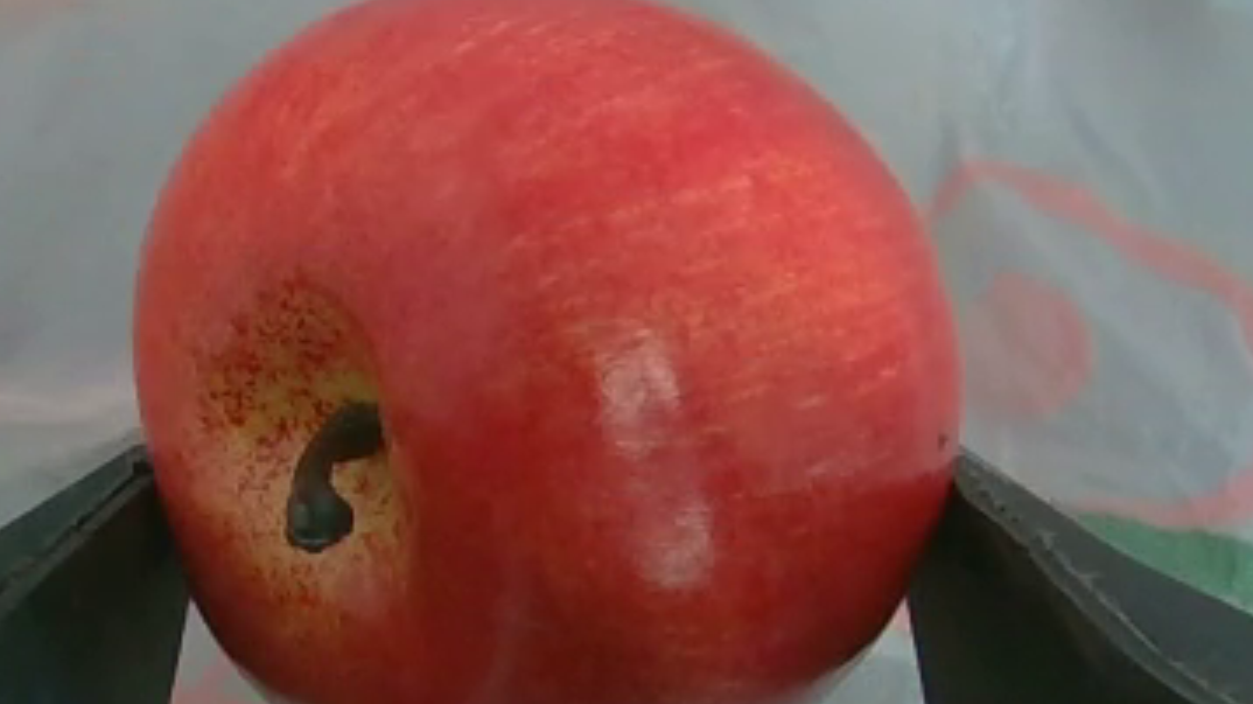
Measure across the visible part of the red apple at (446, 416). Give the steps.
Actual size ≈ 7.3 cm
Opposite edges: (168, 505), (932, 262)
Size in pixels = √((932 - 168)² + (505 - 262)²) = 802 px
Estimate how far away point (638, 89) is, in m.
0.113
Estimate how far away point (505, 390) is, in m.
0.104
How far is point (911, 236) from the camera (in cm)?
12.5
